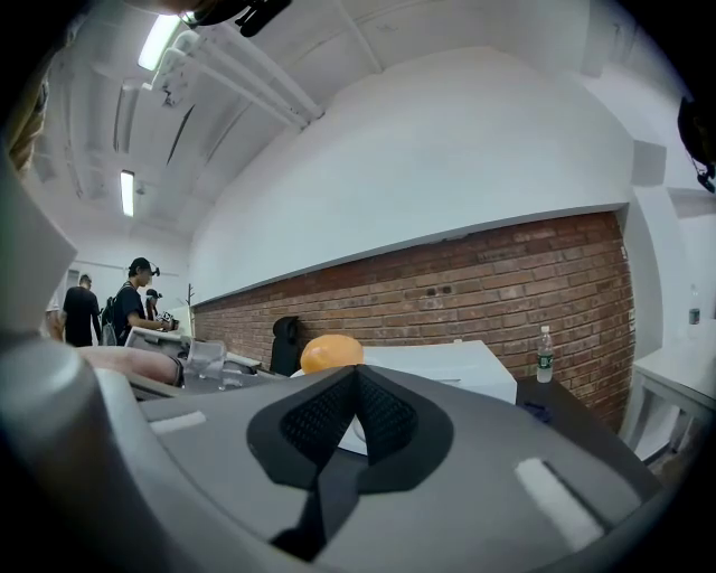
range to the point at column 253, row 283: 124 cm
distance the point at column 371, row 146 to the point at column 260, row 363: 188 cm
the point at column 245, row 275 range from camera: 132 cm
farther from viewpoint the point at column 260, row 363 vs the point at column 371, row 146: the point at column 260, row 363
